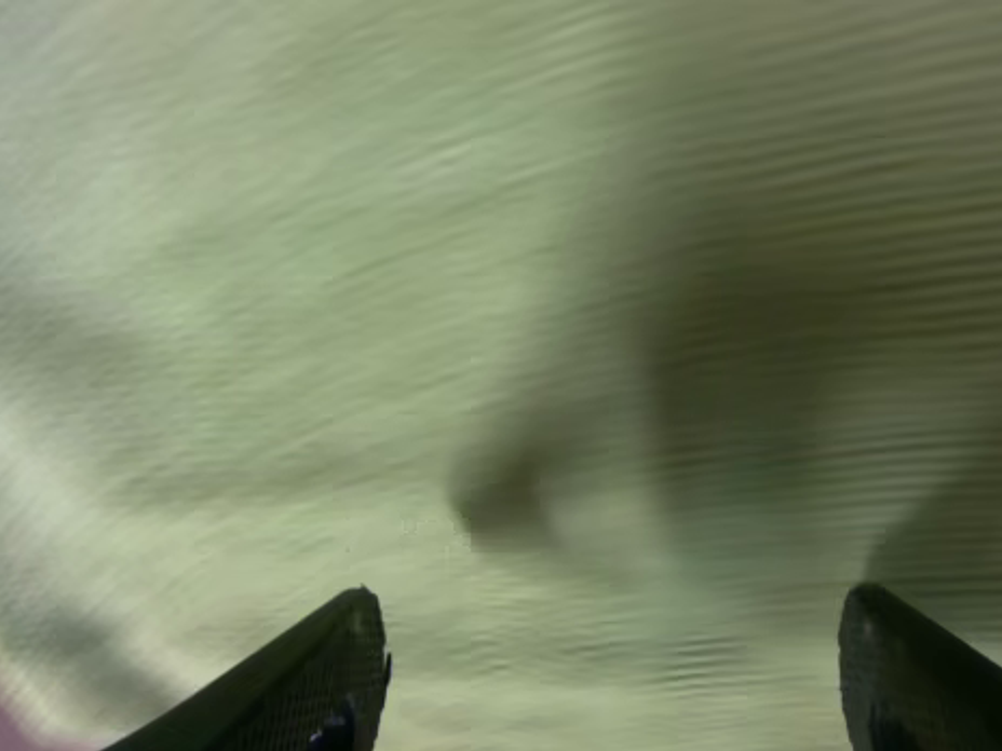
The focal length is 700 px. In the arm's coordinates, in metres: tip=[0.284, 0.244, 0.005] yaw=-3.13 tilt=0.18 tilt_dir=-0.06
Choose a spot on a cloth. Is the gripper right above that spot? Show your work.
Cloth: pixel (286, 212)
Going straight down, the gripper lands at: (623, 556)
Offset right in the picture ~ -0.048 m
Offset up in the picture ~ 0.053 m
Picture right, in the arm's axes = (cos(yaw), sin(yaw)) = (cos(-3.13), sin(-3.13)) = (-1.000, -0.012)
Picture up, in the arm's axes = (-sin(yaw), cos(yaw)) = (0.012, -1.000)
Move = offset right * picture right + offset up * picture up = -0.048 * (-1.000, -0.012) + 0.053 * (0.012, -1.000) = (0.049, -0.052) m
Target = tip + move = (0.284, 0.244) + (0.049, -0.052) = (0.333, 0.192) m
Length of the move = sqrt(0.049**2 + (-0.052)**2) = 0.071 m
Lined up (within 0.02 m)? 0.071 >= 0.02, so no
